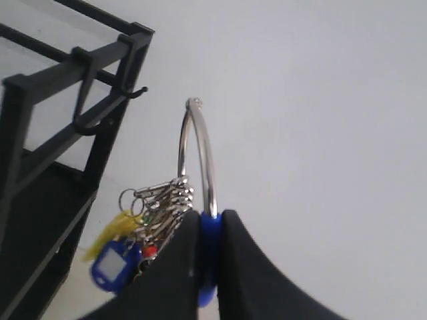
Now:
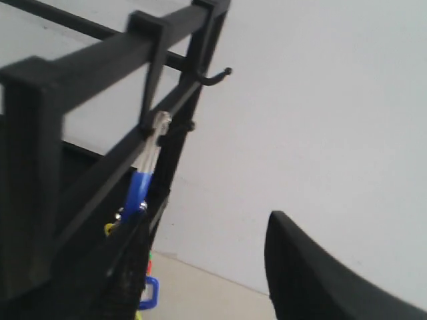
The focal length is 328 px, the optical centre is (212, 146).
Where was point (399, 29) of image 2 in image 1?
[274, 68]
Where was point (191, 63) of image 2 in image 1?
[118, 80]
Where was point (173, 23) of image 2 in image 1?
[101, 54]
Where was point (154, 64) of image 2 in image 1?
[85, 81]
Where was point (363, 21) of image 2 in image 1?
[250, 61]
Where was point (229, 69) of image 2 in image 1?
[146, 88]
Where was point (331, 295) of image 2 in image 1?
on the gripper
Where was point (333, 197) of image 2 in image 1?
[234, 194]
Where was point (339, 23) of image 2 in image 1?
[234, 60]
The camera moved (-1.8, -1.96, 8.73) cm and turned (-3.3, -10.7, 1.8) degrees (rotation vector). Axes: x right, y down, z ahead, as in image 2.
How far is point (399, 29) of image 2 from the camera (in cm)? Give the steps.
Same point in image 1: (274, 68)
Lens distortion: small
With the camera's turn undone = (274, 68) rotated by (3.3, 10.7, -1.8) degrees = (339, 40)
Shift in x = 339 − 399 = -60 px
Pixels from centre = 339 − 212 = 127 px
Depth = (focal length × move right − pixels from centre × move ahead) / shift = (328 × (-1.8) − 127 × 8.73) / (-60) = (-590.4 − 1108.71) / (-60) = -1699.11 / (-60) = 28.3 cm
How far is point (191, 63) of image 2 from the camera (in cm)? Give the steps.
Same point in image 1: (118, 80)
Lens distortion: small
With the camera's turn undone = (118, 80) rotated by (3.3, 10.7, -1.8) degrees = (179, 65)
Shift in x = 179 − 191 = -12 px
Pixels from centre = 179 − 212 = -33 px
Depth = (focal length × move right − pixels from centre × move ahead) / shift = (328 × (-1.8) − (-33) × 8.73) / (-12) = (-590.4 − (-288.09)) / (-12) = -302.31 / (-12) = 25.2 cm
